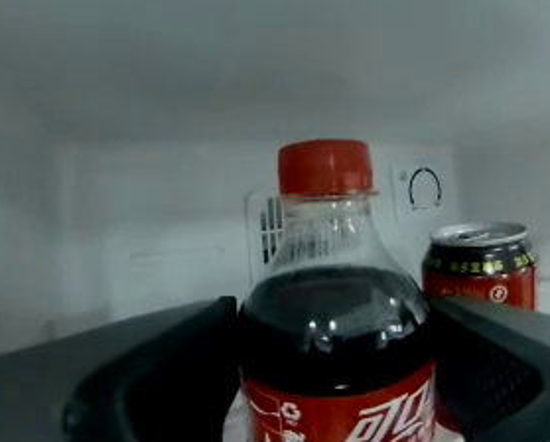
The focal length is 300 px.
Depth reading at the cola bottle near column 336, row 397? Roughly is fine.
~10 cm
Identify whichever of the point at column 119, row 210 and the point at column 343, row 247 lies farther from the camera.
The point at column 119, row 210
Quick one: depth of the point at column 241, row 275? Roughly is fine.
~20 cm
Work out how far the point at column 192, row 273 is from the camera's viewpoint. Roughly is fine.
~19 cm
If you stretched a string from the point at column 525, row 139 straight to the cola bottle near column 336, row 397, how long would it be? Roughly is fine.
~25 cm
